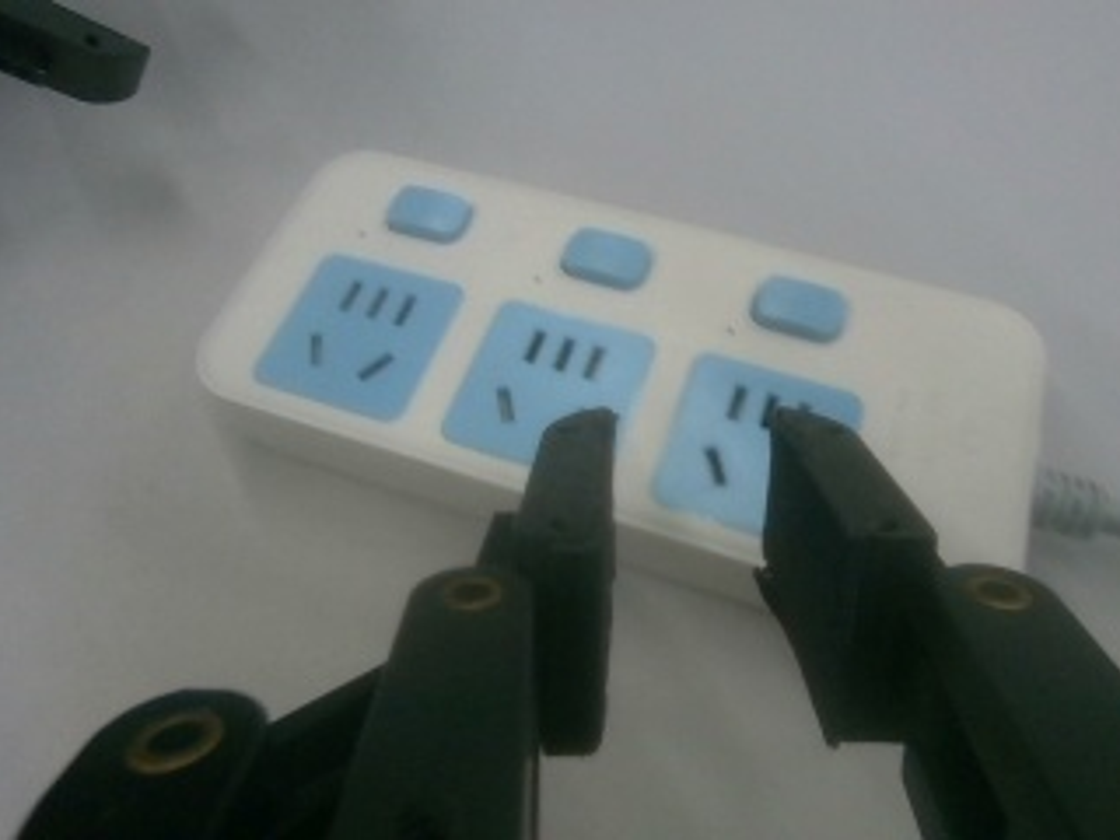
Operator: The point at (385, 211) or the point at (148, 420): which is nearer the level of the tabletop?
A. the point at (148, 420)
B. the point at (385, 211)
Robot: A
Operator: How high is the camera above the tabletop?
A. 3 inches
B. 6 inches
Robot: B
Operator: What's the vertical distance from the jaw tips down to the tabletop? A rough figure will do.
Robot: 2 inches
